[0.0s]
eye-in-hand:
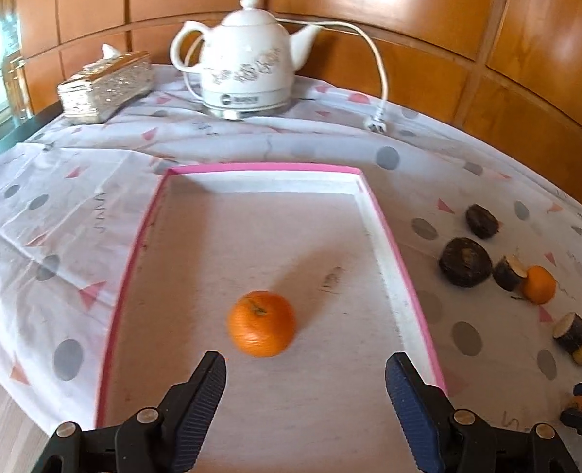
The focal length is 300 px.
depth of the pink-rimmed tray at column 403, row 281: 18.8 cm
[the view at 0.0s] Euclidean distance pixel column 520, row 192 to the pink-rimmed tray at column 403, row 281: 32.0 cm
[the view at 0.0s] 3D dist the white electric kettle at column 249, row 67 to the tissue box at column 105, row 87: 27.4 cm
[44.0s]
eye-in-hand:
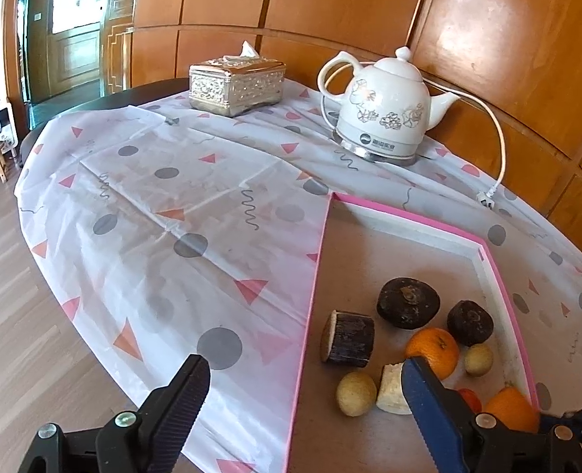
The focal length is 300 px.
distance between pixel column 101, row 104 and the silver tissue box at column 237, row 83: 34.5 cm
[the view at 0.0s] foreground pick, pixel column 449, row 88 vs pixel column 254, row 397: pixel column 254, row 397
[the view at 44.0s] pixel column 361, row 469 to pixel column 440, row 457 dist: 9.6 cm
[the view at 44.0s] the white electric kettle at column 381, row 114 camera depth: 40.9 cm
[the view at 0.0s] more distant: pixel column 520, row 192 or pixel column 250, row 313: pixel column 520, row 192
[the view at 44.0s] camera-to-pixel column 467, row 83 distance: 43.2 cm
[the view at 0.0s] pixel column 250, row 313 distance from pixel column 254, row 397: 5.0 cm
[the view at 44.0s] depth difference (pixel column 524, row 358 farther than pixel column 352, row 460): 4.0 cm
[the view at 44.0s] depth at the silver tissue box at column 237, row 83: 47.9 cm
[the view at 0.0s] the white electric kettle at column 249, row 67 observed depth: 36.8 cm
